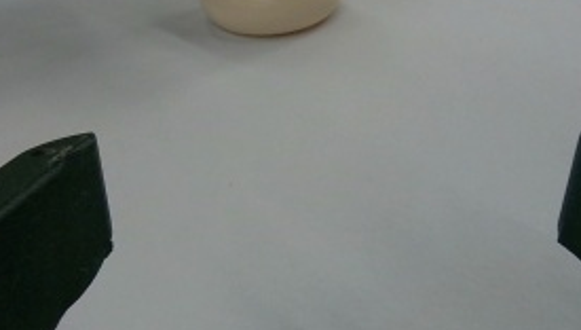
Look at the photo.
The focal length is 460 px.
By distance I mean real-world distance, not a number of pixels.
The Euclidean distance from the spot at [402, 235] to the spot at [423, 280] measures 21 mm.
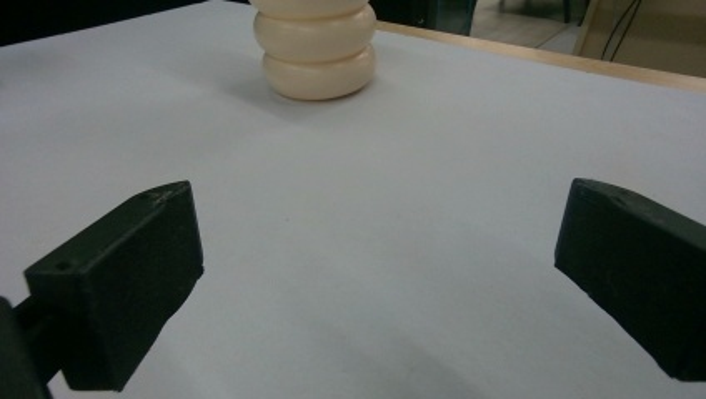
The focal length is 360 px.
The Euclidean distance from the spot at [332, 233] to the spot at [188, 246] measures 109 mm.
